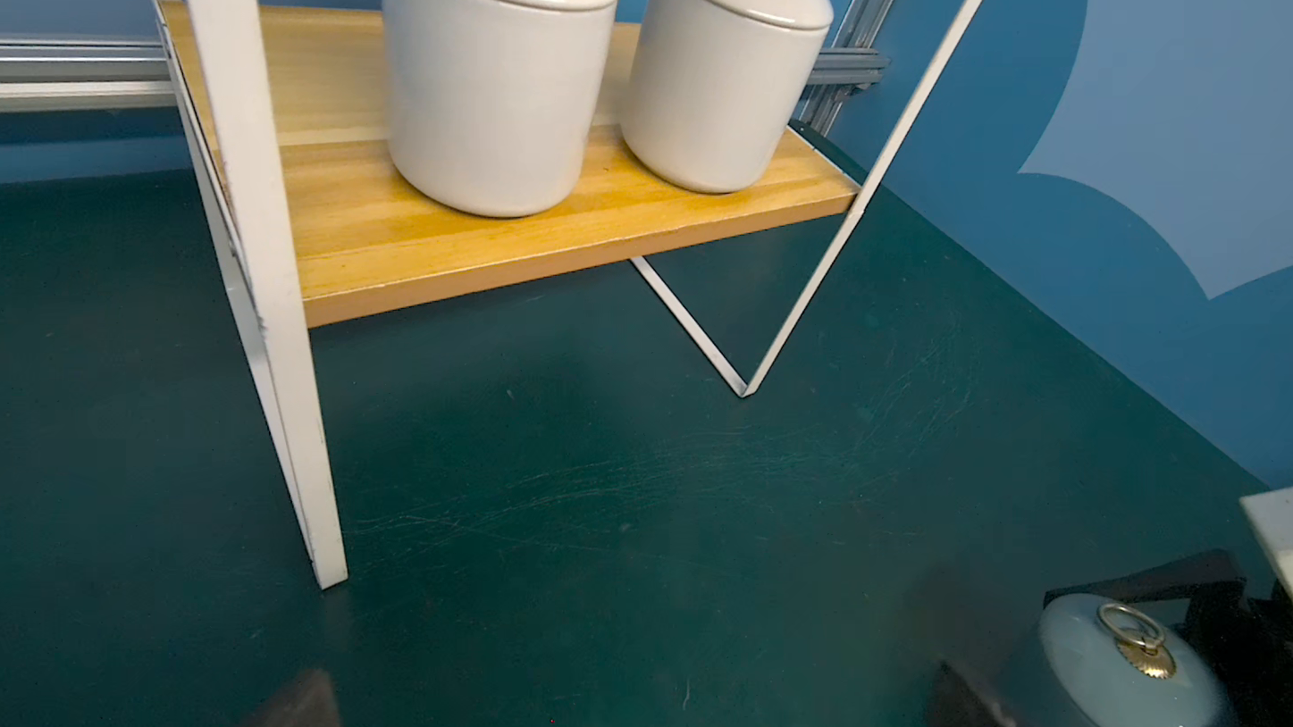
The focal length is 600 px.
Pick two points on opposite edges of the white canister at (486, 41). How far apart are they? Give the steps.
Real span ≈ 7.0 cm
Endpoints: (385, 41), (608, 41)
Span in pixels = 608 - 385 = 223 px
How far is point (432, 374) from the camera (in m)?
0.364
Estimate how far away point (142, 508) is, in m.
0.273
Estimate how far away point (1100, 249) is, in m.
0.637
